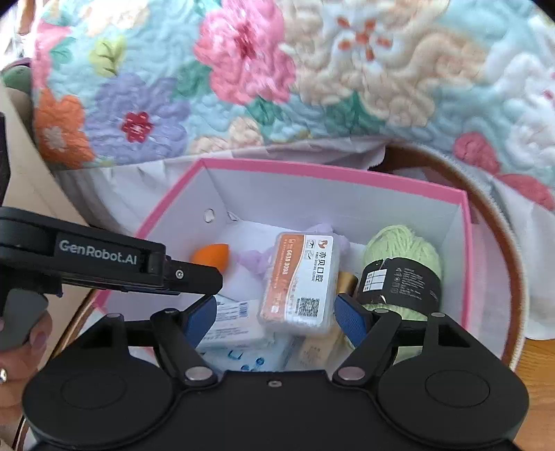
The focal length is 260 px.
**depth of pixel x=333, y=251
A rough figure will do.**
22 centimeters

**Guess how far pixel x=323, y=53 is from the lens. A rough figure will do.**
16 centimeters

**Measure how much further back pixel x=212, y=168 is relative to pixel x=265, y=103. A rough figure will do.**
4 centimeters

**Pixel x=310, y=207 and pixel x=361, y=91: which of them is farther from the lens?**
pixel x=310, y=207

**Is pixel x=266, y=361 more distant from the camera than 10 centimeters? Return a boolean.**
true

